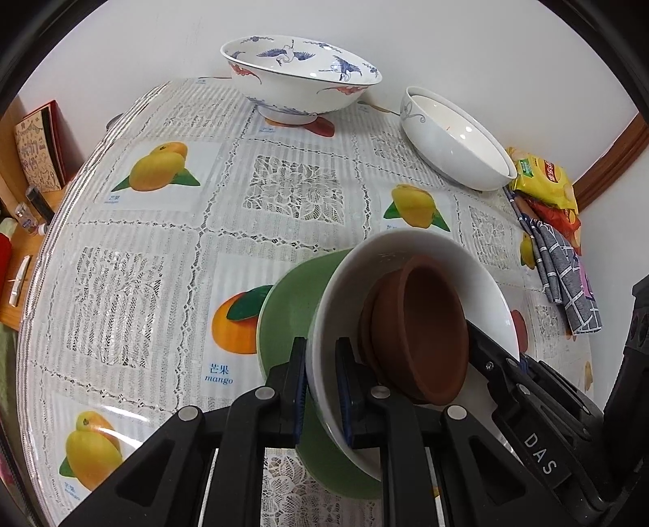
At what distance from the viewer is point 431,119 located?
209 millimetres

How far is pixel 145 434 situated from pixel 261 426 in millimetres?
105

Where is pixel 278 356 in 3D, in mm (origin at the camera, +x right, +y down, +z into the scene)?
(-18, 32, 103)

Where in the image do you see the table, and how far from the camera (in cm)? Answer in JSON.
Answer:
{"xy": [162, 251], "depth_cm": 14.7}

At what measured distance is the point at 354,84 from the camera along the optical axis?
0.168m

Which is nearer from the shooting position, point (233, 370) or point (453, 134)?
point (233, 370)

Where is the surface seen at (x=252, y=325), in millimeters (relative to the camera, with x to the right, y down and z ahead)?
(-42, 27, 148)

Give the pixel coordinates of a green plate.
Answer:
[291,308]

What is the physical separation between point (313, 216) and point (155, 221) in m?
0.123

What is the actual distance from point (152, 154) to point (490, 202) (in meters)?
0.440

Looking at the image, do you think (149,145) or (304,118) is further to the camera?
(304,118)

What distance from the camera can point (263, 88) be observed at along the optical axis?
171mm

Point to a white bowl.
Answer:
[404,256]

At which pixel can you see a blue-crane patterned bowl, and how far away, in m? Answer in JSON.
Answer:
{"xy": [300, 81], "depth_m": 0.157}

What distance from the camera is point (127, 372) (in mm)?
113

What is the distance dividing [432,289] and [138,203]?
0.714ft

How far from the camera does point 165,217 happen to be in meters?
0.157

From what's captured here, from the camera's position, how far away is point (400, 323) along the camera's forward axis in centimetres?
8.5

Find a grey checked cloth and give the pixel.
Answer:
(568, 279)

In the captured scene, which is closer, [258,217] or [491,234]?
[258,217]

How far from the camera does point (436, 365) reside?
0.368 feet

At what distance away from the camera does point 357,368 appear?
89 mm
